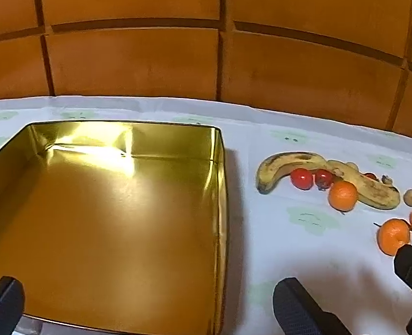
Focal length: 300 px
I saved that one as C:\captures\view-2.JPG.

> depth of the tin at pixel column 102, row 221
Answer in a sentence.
That's 0.305 m.
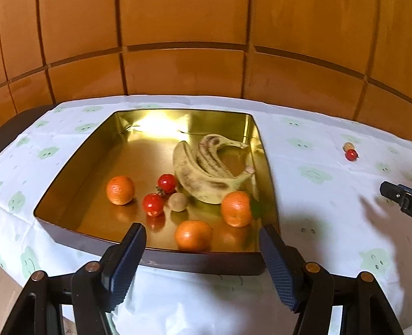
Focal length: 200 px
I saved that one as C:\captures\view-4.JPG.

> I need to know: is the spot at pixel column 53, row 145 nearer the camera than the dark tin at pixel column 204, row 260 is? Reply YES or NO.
NO
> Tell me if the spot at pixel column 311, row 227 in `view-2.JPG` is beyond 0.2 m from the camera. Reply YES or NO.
YES
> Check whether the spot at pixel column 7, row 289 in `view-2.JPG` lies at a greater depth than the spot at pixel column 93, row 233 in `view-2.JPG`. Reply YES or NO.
NO
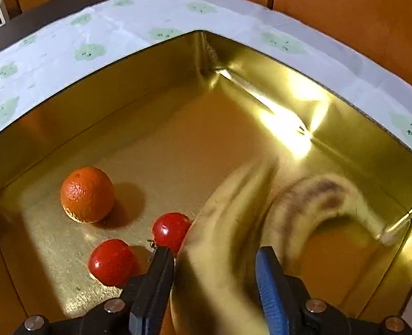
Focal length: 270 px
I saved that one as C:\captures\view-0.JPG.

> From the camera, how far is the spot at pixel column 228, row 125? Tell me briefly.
Estimated at 0.246 m.
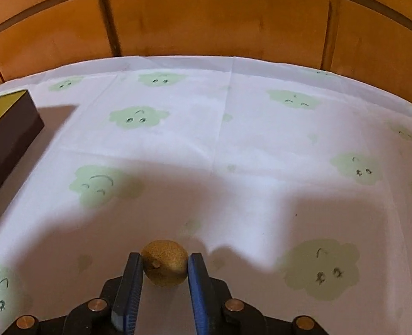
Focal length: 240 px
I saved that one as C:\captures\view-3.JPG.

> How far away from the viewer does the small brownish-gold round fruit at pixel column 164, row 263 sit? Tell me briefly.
Approximately 0.115 m.
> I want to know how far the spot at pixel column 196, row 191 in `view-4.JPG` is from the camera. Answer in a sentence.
It's about 0.254 m away.
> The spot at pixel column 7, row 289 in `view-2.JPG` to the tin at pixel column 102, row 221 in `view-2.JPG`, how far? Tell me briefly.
Best guess: 0.232 m.
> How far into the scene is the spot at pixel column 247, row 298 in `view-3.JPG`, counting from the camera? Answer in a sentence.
I'd say 0.124 m.
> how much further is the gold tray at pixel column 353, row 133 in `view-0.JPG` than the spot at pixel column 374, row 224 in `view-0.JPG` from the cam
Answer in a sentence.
The gold tray at pixel column 353, row 133 in `view-0.JPG` sits 0.030 m further back.
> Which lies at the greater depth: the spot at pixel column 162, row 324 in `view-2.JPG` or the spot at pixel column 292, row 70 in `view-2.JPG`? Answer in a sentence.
It's the spot at pixel column 292, row 70 in `view-2.JPG`.
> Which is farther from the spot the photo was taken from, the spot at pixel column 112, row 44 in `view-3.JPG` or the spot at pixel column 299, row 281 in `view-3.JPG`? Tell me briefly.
Farther: the spot at pixel column 112, row 44 in `view-3.JPG`
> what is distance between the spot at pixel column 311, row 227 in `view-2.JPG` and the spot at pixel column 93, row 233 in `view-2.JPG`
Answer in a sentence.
I get 0.245 m.
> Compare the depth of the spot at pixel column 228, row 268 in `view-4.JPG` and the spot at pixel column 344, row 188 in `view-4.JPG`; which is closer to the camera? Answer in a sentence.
The closer one is the spot at pixel column 228, row 268 in `view-4.JPG`.
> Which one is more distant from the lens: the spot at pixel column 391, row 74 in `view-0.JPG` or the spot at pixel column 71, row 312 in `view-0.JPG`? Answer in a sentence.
My answer is the spot at pixel column 391, row 74 in `view-0.JPG`.
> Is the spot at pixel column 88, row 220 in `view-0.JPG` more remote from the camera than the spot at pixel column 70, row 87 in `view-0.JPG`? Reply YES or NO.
NO
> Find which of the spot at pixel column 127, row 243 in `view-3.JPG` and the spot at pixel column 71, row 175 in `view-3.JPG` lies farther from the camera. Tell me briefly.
Probably the spot at pixel column 71, row 175 in `view-3.JPG`.
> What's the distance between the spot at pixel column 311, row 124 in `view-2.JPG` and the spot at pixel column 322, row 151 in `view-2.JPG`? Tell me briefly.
Around 0.087 m, point to point.
